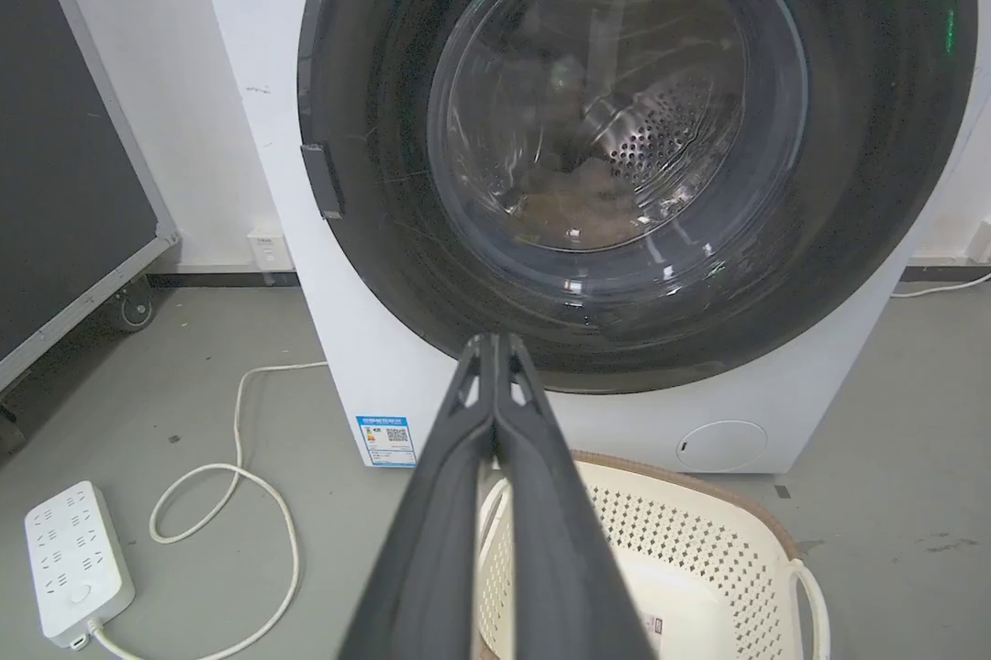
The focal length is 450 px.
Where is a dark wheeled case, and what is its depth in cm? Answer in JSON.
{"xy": [19, 211], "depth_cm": 72.0}
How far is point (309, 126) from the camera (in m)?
0.350
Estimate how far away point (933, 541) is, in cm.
56.1
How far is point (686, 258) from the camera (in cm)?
44.6
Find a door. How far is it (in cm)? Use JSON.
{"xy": [862, 230], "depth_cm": 34.8}
